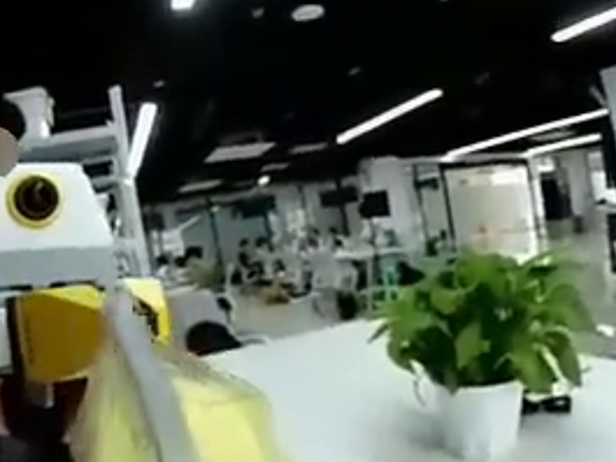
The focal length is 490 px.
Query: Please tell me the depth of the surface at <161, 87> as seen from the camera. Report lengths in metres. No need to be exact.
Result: I'd say 4.1 m.
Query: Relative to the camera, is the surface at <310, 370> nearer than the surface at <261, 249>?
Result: Yes
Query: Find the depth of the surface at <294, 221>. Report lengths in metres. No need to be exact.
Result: Maybe 5.9 m.
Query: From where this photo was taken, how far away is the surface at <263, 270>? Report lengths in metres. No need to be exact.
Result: Its depth is about 5.7 m.
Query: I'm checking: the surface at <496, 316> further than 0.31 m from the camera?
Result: Yes
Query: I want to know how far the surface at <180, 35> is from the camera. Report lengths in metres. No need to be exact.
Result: That's 3.4 m.
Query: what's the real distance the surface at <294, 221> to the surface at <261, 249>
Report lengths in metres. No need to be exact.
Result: About 0.5 m, straight-line.
